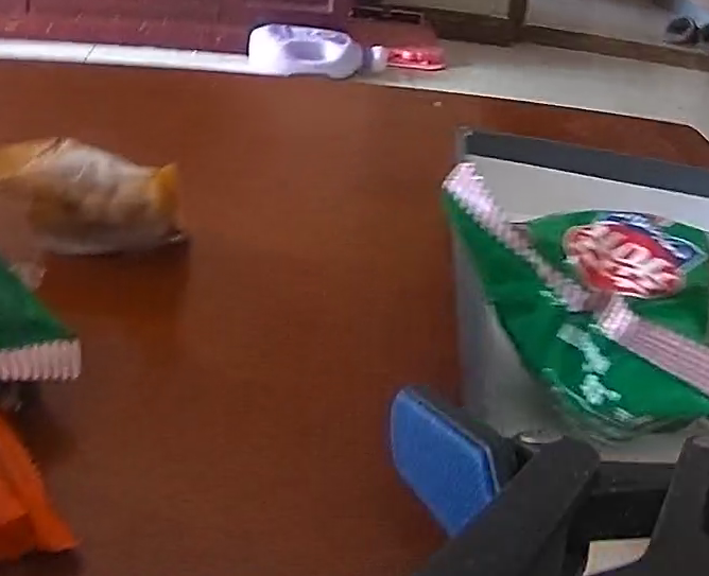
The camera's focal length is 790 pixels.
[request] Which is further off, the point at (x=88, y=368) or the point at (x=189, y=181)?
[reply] the point at (x=189, y=181)
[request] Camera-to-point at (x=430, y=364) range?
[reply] 313 millimeters
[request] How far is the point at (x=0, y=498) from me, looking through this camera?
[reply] 203 millimeters
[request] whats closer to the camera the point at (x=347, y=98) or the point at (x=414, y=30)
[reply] the point at (x=347, y=98)
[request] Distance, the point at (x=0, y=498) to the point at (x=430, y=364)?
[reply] 173 millimeters
